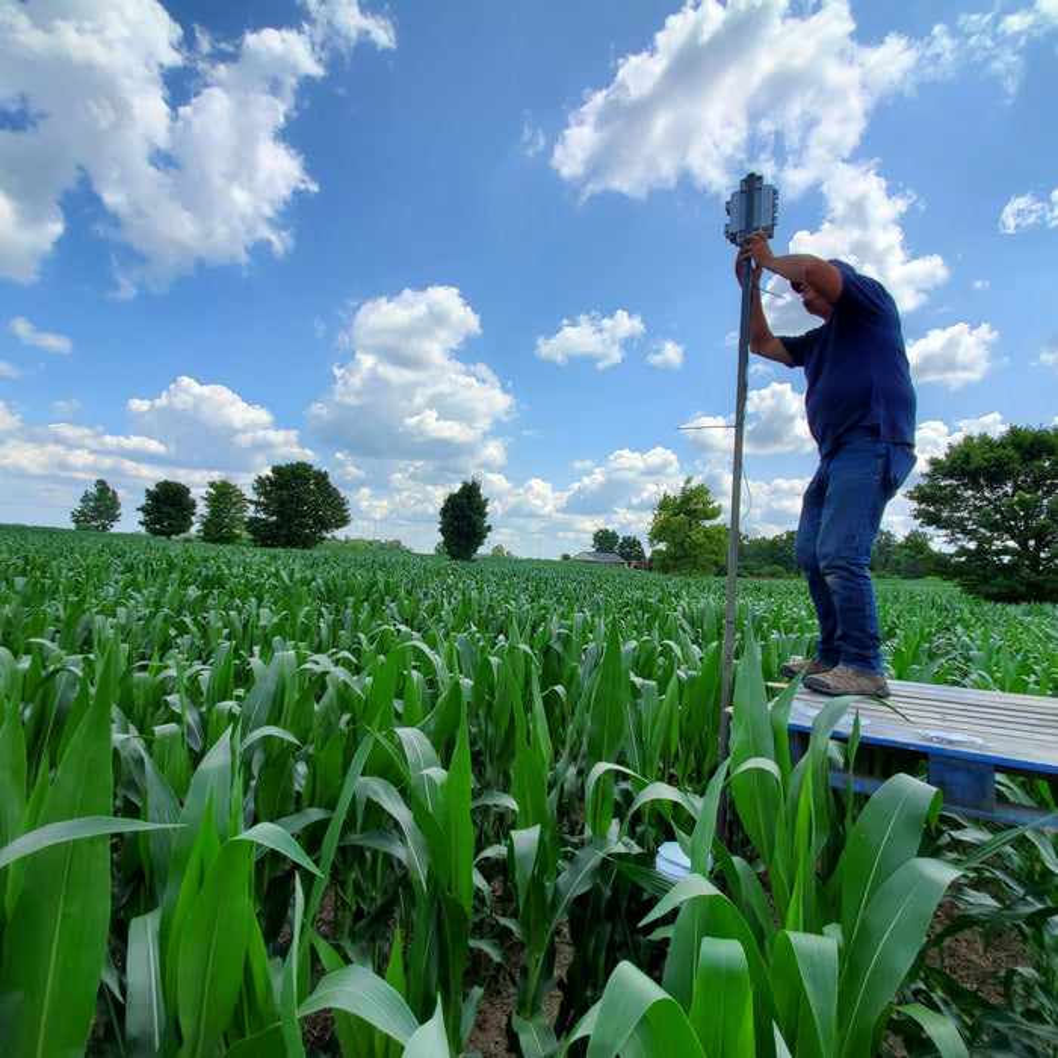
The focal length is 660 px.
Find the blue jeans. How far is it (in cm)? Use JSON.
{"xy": [848, 544], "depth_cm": 255.5}
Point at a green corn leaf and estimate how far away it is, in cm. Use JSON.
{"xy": [213, 951], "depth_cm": 117.3}
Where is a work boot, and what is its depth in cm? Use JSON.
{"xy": [848, 682], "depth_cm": 247.4}
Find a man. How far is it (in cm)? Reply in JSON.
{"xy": [845, 445], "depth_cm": 264.2}
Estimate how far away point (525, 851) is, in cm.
156.8
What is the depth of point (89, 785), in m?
1.191
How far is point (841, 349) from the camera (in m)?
2.670
